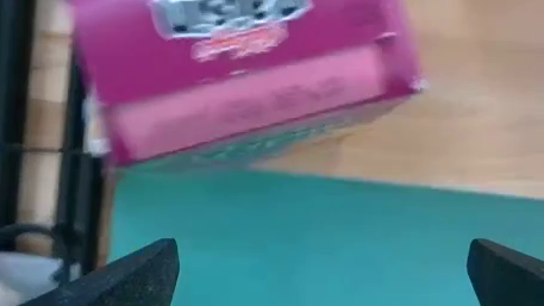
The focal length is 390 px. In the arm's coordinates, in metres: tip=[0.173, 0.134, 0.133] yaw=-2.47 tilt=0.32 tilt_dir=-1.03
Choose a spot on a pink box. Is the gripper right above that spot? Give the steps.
Pink box: at (244, 60)
Going straight down, the gripper lands at: (297, 210)
Gap right in the picture ≈ -0.021 m
Gap up in the picture ≈ 0.046 m
Picture right, in the arm's axes = (cos(yaw), sin(yaw)) = (cos(-2.47), sin(-2.47)) = (-0.783, -0.622)
Picture up, in the arm's axes = (-sin(yaw), cos(yaw)) = (0.622, -0.783)
Move = gap right × picture right + gap up × picture up = -0.021 × (-0.783, -0.622) + 0.046 × (0.622, -0.783) = (0.045, -0.023) m
New position = tip + move = (0.173, 0.134) + (0.045, -0.023) = (0.218, 0.111) m
Length of the move = √(0.045² + (-0.023)²) = 0.051 m
Lined up (within 0.02 m)? 0.051 ≥ 0.02, so no
